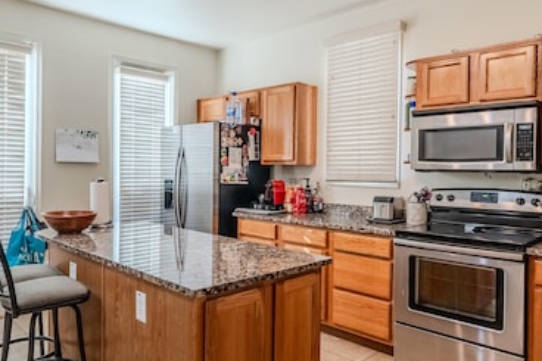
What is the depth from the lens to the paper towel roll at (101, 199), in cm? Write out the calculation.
Edges: (100, 178), (100, 226)
True size parallel to the image plane ≈ 33.9 cm
Size in the image = 226 − 178 = 48 px
Focal length ≈ 440 px
Distance from the camera = focal length × true size ÷ size in the image = 440 × 33.9 ÷ 48 = 310.8 cm
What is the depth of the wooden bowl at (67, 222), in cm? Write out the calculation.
Edges: (43, 217), (96, 216)
True size parallel to the image plane ≈ 33.4 cm
Size in the image = √((96 − 43)² + (217 − 216)²) = 53 px
Distance from the camera = focal length × true size ÷ size in the image = 440 × 33.4 ÷ 53 = 277.3 cm
